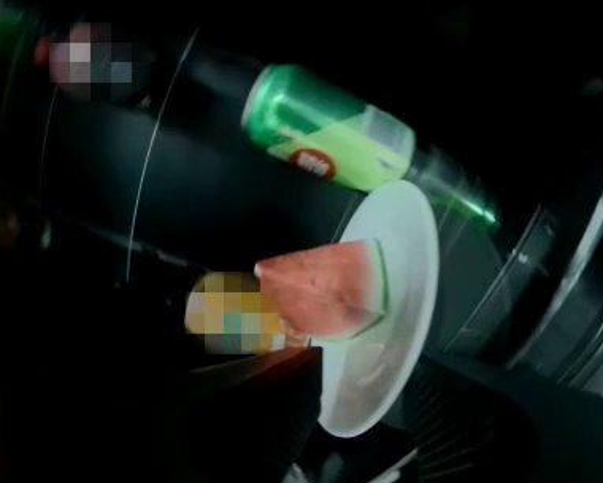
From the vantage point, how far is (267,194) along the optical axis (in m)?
0.262

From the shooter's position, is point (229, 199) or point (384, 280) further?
point (229, 199)

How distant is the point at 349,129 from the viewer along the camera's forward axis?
0.139 metres

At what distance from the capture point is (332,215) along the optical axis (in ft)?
0.884

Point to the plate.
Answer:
[399, 256]

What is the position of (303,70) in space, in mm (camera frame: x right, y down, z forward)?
(-3, -106, 133)

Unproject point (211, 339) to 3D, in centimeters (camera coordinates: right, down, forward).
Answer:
(-7.9, 8.3, 20.3)

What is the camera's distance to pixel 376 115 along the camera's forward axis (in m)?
0.141

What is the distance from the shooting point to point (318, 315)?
0.385ft

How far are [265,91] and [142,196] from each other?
200 mm

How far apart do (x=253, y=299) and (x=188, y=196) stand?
0.135 meters

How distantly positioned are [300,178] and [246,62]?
12.7 cm

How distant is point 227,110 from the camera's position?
0.222 metres

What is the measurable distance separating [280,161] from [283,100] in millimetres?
113

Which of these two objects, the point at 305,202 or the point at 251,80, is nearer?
the point at 251,80

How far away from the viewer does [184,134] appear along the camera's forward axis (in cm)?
22.9

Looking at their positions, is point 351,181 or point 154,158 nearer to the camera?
point 351,181

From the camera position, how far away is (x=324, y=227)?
276 millimetres
